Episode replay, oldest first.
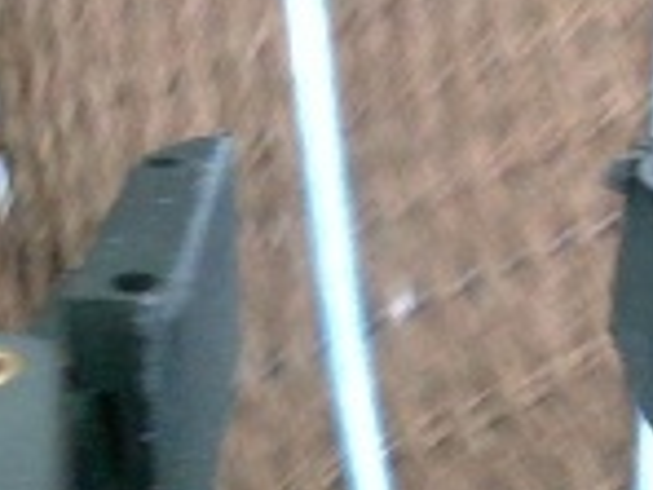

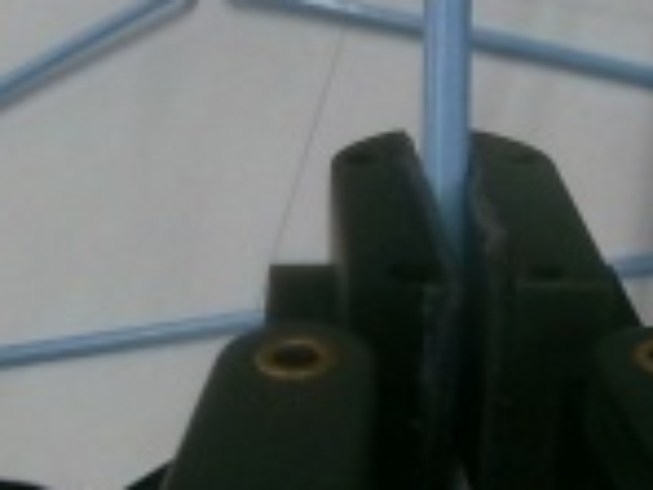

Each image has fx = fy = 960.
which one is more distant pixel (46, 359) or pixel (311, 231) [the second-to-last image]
pixel (311, 231)
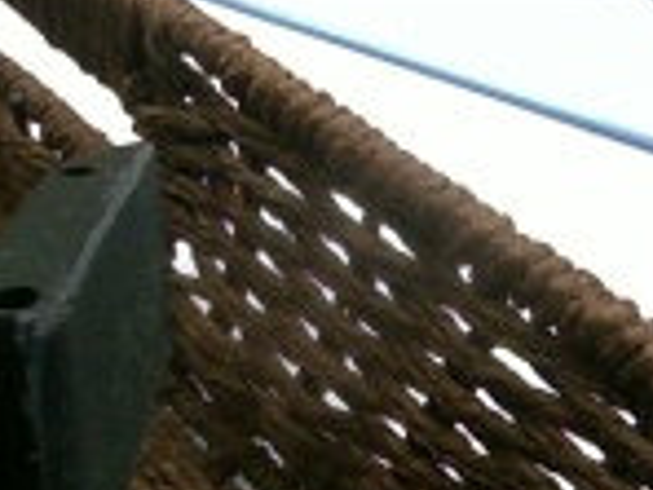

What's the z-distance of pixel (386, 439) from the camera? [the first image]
approx. 19.5 cm
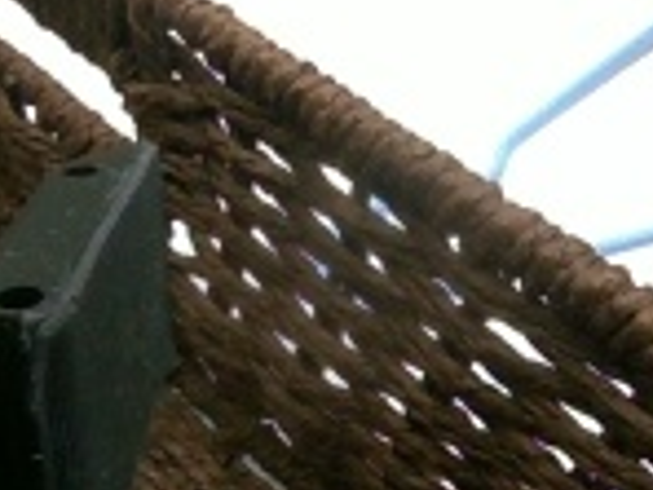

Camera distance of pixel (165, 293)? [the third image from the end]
approx. 24.7 cm
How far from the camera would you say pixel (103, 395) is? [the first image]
approx. 8.3 cm
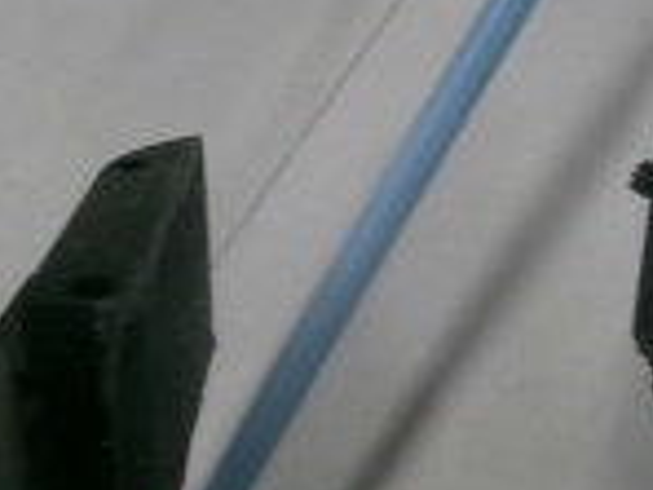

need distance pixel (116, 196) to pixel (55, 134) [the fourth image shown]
approx. 14.2 cm
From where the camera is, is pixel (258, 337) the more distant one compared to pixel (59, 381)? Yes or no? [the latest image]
yes
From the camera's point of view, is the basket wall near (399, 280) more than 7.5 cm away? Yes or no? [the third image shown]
yes
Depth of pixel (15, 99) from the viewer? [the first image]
approx. 23.2 cm
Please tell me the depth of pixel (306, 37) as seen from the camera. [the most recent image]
approx. 15.3 cm
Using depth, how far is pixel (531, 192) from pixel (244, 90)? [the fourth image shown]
approx. 15.6 cm
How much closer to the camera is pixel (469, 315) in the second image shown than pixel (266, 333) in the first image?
11.0 cm
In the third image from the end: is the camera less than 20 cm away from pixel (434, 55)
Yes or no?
no
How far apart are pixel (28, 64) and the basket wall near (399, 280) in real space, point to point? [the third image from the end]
approx. 22.1 cm
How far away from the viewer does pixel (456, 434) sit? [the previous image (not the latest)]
approx. 16.6 cm
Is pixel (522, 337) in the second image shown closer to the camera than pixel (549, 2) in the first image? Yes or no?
yes
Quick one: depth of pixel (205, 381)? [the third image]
approx. 22.7 cm
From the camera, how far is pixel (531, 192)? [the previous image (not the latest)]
approx. 30.2 cm
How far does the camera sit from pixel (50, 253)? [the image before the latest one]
approx. 8.8 cm
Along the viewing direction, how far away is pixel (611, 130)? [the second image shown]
approx. 25.0 cm
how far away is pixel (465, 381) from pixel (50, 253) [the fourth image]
approx. 8.7 cm
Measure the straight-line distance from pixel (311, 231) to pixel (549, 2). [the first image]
approx. 7.9 cm
